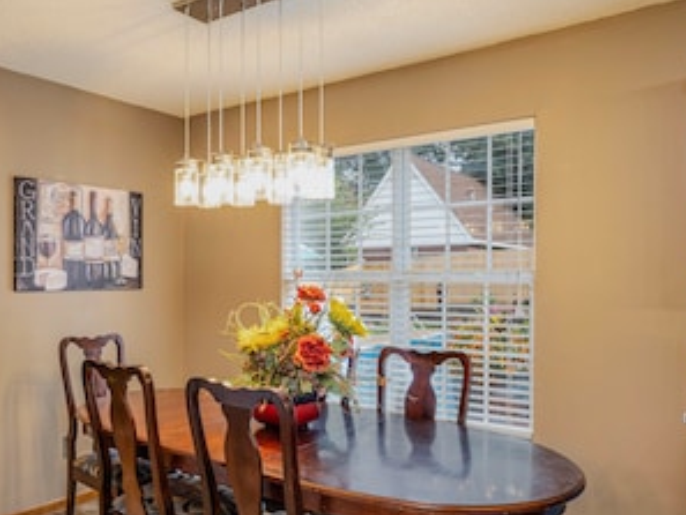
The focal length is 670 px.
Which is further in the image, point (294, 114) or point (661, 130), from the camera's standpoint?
point (294, 114)

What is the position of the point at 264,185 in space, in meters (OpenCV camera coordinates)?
(-0.32, -0.28, 2.61)

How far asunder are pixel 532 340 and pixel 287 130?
5.99 ft

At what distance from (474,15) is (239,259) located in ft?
6.37

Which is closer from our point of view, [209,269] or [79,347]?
[79,347]

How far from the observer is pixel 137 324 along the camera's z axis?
4069 millimetres

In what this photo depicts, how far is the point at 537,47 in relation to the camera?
3.35 metres

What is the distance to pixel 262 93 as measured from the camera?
400cm

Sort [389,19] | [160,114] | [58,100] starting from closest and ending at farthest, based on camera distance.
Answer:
[389,19] → [58,100] → [160,114]

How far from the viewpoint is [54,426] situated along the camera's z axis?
11.6 feet

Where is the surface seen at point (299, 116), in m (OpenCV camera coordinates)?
(-0.29, -0.83, 4.07)

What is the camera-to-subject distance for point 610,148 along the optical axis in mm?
3178

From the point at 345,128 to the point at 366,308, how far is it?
1012 mm

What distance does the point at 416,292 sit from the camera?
368cm

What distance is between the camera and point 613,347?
10.3 ft

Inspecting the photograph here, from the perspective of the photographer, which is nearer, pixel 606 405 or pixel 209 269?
pixel 606 405

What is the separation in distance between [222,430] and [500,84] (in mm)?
2119

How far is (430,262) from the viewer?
3.63 m

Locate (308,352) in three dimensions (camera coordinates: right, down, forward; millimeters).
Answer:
(-134, 333, 2365)

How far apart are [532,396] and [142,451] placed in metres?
1.81

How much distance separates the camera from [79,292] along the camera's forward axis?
3691mm

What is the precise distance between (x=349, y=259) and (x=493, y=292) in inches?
31.7

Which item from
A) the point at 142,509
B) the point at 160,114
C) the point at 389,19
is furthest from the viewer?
the point at 160,114
